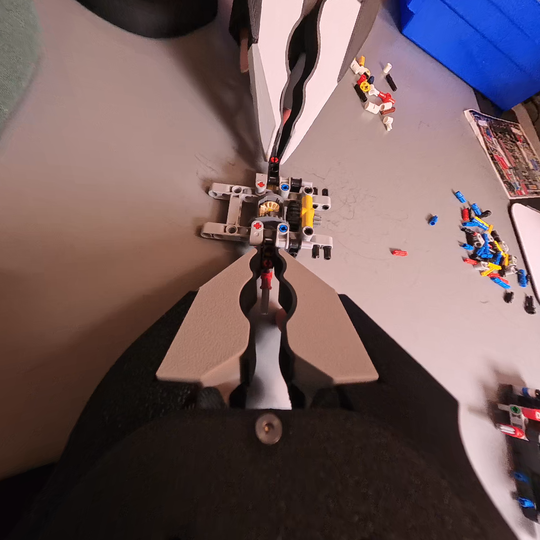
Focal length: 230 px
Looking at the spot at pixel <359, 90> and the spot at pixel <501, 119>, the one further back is the spot at pixel <501, 119>.
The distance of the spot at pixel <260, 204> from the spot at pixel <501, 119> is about 56.0 cm.
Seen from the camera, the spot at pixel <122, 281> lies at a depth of 12.7 cm.
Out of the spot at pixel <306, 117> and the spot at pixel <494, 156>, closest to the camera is the spot at pixel <306, 117>.
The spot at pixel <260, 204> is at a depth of 15.5 cm.
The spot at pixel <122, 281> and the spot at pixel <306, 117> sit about 15.9 cm from each other.
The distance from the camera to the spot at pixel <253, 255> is 12.1 cm.
